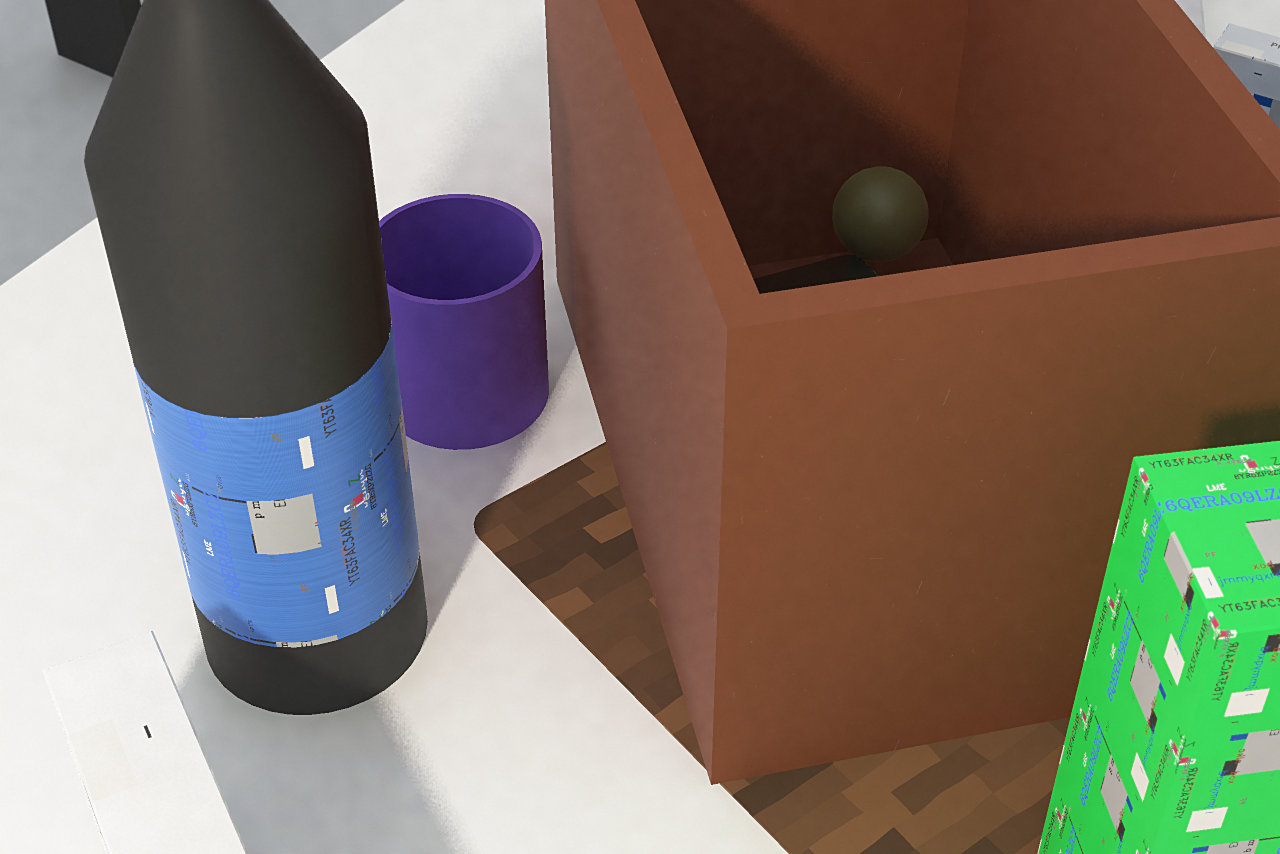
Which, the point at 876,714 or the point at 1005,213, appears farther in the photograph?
the point at 1005,213

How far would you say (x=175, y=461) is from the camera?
650 mm

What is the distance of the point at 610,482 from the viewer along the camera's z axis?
816 mm

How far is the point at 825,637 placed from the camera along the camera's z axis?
658 mm

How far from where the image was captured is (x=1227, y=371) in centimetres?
61.1

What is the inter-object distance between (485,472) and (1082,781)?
31.6 centimetres

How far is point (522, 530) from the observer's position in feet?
2.611

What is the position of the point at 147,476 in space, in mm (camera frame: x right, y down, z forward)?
(-211, 21, 822)

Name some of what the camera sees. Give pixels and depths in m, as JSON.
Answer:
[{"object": "ball", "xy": [880, 214], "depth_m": 0.839}]

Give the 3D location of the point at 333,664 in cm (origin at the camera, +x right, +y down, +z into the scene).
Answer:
(-11.4, 8.8, 71.1)

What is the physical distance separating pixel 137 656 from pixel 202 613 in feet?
0.286

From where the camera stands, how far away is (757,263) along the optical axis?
0.918 m

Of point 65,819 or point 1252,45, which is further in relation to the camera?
point 1252,45

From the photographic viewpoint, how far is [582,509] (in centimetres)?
80.5

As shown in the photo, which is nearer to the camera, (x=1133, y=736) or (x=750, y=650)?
(x=1133, y=736)

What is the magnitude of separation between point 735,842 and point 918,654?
0.309 ft

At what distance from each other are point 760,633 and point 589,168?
0.214 meters

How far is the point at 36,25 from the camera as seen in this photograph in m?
2.615
